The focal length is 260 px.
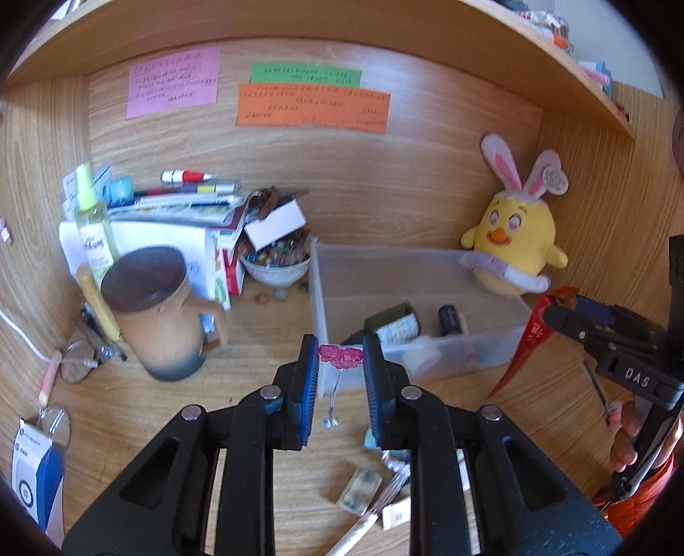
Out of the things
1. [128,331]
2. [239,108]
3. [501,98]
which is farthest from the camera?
[501,98]

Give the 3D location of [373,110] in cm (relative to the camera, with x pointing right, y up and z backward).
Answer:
(4.5, 23.4, -31.5)

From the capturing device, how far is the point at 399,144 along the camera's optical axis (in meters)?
0.352

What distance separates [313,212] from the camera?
0.394 m

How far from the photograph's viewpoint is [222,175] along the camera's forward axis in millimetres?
330

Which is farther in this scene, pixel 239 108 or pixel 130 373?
pixel 239 108

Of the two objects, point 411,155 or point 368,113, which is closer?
point 368,113

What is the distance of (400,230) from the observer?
0.441 metres

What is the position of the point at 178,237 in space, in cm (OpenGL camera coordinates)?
(-15.7, 3.7, -21.6)

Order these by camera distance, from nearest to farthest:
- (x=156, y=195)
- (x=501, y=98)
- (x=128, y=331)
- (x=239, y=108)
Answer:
(x=128, y=331) → (x=156, y=195) → (x=239, y=108) → (x=501, y=98)

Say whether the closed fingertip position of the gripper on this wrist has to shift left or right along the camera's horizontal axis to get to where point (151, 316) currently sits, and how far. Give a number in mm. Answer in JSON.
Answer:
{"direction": "left", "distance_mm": 151}

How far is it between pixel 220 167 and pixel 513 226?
446 mm

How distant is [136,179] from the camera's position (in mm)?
291

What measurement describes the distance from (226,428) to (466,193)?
0.483 metres

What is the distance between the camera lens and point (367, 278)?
1.168ft

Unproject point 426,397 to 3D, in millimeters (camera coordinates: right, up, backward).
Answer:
(26, -37, -71)

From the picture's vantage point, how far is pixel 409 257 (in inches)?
13.63

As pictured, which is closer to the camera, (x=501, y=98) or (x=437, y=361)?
(x=437, y=361)

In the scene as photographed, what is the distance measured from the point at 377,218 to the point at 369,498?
384 millimetres

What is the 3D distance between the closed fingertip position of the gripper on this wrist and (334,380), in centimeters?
11.8

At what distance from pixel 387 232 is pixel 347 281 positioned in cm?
13.6

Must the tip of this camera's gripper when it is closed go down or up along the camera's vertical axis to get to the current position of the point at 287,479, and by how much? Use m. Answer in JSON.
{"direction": "down", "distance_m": 0.134}

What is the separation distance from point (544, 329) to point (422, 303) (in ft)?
0.713

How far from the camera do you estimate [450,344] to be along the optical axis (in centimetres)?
22.0

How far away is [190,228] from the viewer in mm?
214

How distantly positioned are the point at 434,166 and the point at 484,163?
10.6 cm

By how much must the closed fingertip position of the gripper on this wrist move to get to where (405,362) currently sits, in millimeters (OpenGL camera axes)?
(59, -44, -97)
